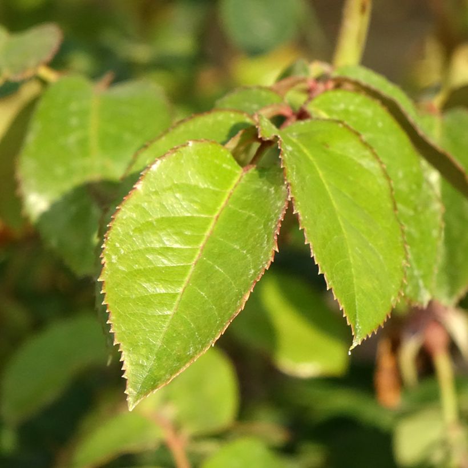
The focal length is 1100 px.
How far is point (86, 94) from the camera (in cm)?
26.3
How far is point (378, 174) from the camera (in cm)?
20.4
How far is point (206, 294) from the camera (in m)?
0.18
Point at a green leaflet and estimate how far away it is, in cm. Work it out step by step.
Position in the image: (186, 258)
Endpoints: (129, 406), (232, 157)
Span in pixels = √((232 − 129)² + (406 − 157)²) = 269 px
True span ≈ 4.6 cm
Distance = focal length × true span / span in pixels = 1100 × 4.6 / 269 = 18.8 cm
